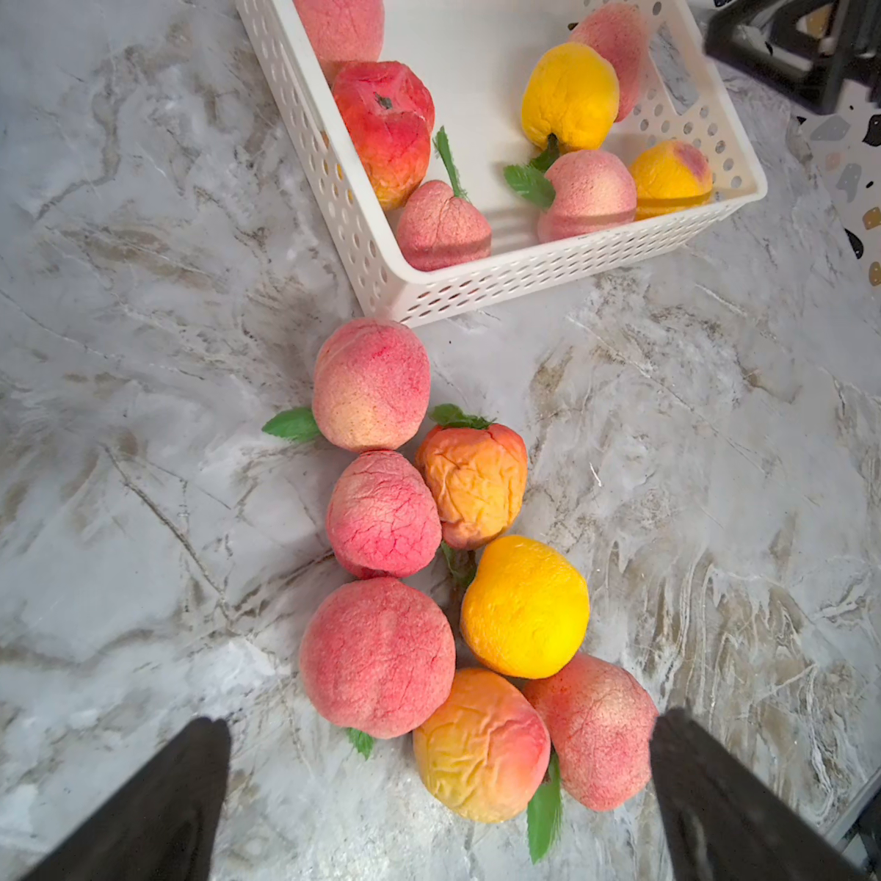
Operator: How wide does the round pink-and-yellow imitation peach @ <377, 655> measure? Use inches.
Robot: About 2.7in
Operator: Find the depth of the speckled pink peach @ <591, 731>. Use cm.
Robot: About 24.5cm
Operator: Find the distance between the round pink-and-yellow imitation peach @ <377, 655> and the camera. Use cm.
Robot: About 21.6cm
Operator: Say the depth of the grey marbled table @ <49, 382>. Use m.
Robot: About 0.244m
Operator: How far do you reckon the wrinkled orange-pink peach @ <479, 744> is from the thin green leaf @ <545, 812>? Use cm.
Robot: About 6.4cm
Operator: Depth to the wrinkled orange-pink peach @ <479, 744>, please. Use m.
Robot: About 0.230m
